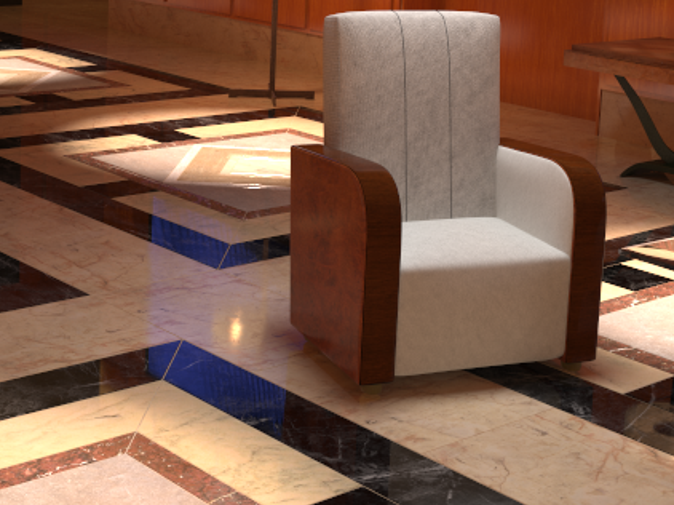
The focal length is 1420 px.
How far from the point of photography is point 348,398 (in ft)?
12.5

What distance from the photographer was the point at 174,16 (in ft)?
33.7

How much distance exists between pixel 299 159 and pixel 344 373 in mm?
616

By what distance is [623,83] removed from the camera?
6363 mm

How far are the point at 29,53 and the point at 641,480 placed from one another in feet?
22.7

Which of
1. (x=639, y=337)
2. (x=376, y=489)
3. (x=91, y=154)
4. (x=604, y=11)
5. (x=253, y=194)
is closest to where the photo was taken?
(x=376, y=489)

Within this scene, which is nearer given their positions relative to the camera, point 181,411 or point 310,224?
point 181,411

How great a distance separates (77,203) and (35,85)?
2812 millimetres

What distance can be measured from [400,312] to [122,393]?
2.48 ft

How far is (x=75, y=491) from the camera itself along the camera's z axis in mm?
3214

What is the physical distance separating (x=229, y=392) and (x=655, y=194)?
9.97ft

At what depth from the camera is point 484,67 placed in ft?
13.7

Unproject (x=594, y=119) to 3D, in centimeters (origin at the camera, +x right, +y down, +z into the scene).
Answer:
(145, -75, 793)

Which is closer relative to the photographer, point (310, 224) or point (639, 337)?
point (310, 224)

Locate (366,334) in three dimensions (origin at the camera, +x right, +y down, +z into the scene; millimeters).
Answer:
(77, 211, 3739)

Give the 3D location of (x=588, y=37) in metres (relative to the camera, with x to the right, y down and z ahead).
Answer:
(1.42, -1.20, 7.87)

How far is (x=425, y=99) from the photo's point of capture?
4105 millimetres

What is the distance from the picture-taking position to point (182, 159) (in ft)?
21.4

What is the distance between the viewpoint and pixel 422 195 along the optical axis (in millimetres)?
4141

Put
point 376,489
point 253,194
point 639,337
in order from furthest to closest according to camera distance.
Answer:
point 253,194 > point 639,337 > point 376,489

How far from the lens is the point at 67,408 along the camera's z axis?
366 centimetres

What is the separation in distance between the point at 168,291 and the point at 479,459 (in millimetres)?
1488

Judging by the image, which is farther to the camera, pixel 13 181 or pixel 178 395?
pixel 13 181
